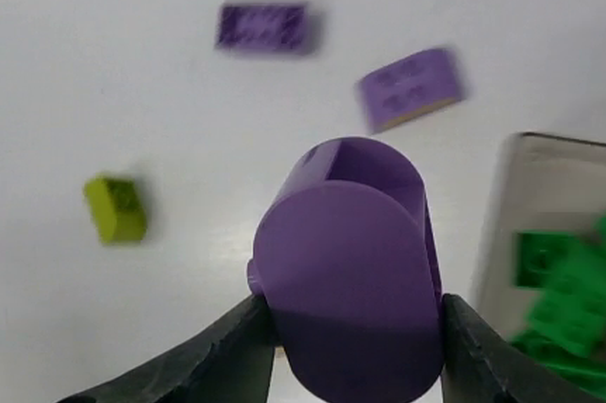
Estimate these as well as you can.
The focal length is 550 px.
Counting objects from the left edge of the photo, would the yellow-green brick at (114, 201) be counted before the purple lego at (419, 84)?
yes

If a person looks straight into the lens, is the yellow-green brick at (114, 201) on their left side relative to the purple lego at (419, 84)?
no

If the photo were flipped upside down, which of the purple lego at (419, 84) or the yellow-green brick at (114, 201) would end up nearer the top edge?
the yellow-green brick

